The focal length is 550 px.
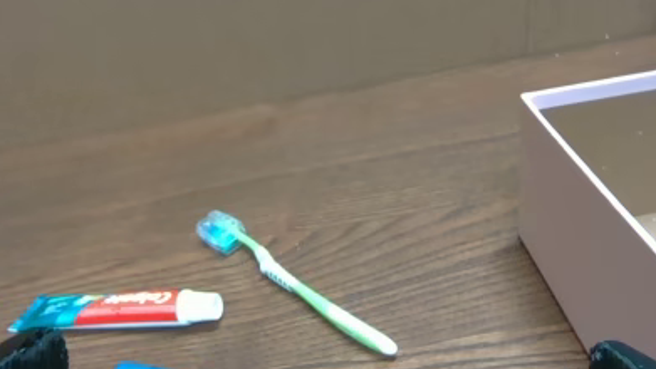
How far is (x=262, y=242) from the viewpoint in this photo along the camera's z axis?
1.335 ft

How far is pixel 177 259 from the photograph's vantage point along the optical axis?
407 mm

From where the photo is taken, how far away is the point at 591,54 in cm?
58.4

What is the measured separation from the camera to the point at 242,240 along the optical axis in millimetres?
400

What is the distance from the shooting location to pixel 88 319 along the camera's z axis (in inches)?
13.81

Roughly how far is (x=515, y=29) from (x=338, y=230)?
0.341 meters

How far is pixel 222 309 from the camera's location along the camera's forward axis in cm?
34.1

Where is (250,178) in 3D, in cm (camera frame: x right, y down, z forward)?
(-6.9, -0.6, 48.9)

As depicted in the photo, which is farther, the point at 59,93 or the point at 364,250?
the point at 59,93

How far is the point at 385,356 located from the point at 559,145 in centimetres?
14.4

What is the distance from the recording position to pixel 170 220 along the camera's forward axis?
45.3 cm

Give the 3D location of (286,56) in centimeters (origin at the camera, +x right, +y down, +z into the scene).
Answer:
(-4.6, -14.1, 59.2)

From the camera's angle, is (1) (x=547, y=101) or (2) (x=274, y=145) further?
(2) (x=274, y=145)

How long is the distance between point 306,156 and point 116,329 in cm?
22.4

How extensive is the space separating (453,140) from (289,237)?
0.178 m

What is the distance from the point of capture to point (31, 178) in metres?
0.569

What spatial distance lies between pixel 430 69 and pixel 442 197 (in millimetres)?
243

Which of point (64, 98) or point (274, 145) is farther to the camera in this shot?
point (64, 98)

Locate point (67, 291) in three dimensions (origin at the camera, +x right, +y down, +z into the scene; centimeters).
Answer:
(-19.1, 7.8, 39.9)

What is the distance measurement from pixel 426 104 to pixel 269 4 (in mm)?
194

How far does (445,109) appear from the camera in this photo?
0.533 metres

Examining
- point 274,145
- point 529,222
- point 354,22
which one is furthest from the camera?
point 354,22

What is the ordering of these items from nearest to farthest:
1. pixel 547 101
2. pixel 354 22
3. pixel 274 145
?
pixel 547 101, pixel 274 145, pixel 354 22
